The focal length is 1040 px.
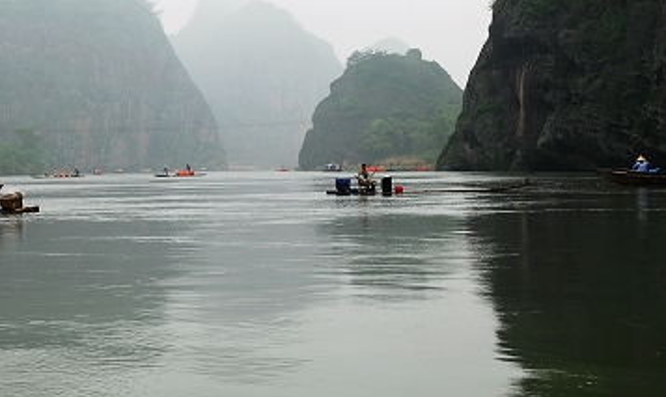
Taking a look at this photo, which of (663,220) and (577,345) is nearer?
(577,345)

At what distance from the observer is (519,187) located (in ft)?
207

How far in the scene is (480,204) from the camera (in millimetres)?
43372

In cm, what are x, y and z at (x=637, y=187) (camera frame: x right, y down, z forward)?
(1582, -62, 5614)

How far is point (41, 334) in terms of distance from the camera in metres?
10.9

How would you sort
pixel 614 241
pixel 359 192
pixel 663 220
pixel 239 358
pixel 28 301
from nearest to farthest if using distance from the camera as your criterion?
pixel 239 358 → pixel 28 301 → pixel 614 241 → pixel 663 220 → pixel 359 192

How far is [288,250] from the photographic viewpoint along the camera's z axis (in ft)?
72.1

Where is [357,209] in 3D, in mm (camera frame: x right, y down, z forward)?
(921, 431, 41051)

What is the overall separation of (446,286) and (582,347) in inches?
209

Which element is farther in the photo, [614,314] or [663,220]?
[663,220]

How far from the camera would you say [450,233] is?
2650 centimetres

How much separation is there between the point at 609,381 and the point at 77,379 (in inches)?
171

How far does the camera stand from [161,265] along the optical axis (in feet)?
61.7

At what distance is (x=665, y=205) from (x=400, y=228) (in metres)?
13.7

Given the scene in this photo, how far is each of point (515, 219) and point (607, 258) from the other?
12.6m

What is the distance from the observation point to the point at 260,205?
155 feet

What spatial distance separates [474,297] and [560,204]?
27.8 metres

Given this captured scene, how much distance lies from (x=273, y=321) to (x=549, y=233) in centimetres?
1494

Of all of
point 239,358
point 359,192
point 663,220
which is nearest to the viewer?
point 239,358

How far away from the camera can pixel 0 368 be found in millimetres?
9020

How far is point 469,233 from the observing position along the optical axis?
86.3 ft

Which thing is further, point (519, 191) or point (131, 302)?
point (519, 191)

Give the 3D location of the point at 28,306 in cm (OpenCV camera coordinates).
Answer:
(-394, 141, 1318)
